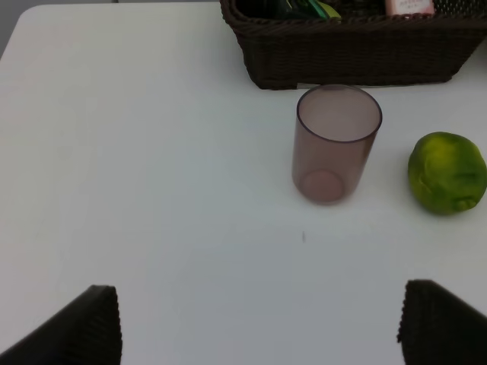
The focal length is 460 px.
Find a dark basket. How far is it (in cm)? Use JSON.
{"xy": [369, 49], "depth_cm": 47.8}
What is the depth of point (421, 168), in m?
0.415
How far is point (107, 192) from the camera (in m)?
0.445
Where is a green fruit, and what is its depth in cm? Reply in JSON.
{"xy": [447, 170], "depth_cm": 39.9}
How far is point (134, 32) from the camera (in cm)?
60.0
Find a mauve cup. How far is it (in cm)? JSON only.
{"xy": [338, 121], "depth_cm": 39.5}
